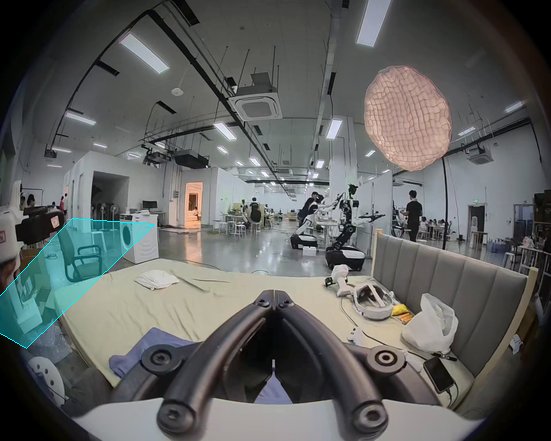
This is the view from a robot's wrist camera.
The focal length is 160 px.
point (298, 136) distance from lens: 7.39 meters
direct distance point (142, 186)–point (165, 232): 2.63 meters
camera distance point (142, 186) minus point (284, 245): 0.95 meters
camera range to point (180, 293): 0.79 meters
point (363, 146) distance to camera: 6.69 meters
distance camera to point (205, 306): 0.71 meters
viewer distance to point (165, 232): 5.60 meters
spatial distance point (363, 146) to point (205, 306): 8.60 meters
